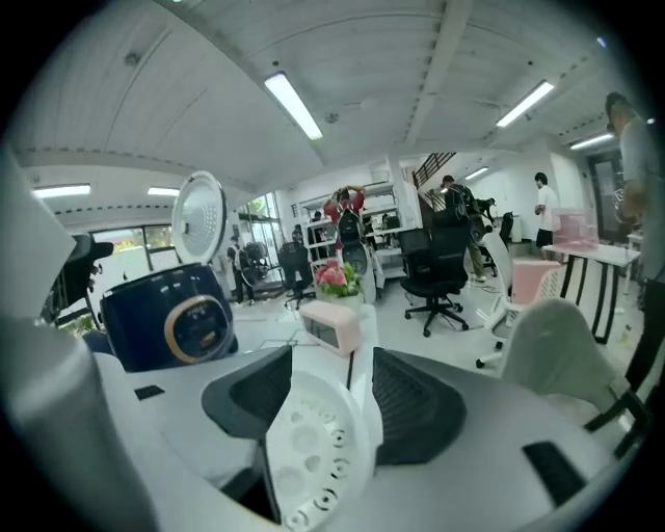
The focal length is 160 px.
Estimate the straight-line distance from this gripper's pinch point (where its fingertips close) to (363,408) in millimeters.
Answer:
135

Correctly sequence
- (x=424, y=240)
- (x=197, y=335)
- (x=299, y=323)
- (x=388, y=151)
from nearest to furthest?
1. (x=197, y=335)
2. (x=299, y=323)
3. (x=424, y=240)
4. (x=388, y=151)

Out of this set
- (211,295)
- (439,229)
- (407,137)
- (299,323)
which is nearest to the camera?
(211,295)

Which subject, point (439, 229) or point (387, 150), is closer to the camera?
point (439, 229)

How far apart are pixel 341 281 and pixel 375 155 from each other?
145.92 inches

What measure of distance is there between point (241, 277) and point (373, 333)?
436.4 centimetres

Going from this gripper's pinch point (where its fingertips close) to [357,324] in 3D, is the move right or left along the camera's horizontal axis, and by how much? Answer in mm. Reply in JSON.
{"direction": "right", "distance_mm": 51}

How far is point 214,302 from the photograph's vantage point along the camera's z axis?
0.802 feet

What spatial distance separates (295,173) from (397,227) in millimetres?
2623

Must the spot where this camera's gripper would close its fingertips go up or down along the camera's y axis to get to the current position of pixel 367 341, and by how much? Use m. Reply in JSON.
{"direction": "down", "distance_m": 0.084}

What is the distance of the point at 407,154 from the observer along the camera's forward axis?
2.736 meters

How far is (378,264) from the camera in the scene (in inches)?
89.97

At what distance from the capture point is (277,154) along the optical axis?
8.164ft

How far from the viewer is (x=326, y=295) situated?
359 millimetres

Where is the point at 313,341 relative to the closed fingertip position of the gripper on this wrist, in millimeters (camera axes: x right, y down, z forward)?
(-35, 100, 218)

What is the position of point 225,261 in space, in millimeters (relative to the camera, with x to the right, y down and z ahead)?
(-2982, -274, 3908)

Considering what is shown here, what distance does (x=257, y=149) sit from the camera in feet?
7.082

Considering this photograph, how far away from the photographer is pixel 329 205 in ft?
6.814

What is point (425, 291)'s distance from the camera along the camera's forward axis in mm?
1255

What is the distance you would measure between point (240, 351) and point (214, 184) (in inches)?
16.21

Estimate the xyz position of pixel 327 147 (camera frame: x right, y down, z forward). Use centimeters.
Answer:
(-9.4, -245.8, 263.7)

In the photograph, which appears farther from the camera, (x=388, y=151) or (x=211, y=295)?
(x=388, y=151)

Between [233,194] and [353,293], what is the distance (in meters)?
4.400

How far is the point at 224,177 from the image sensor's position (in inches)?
105.30

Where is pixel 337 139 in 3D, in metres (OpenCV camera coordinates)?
(0.086, -2.464, 2.441)

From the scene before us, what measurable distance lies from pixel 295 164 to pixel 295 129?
1150 mm
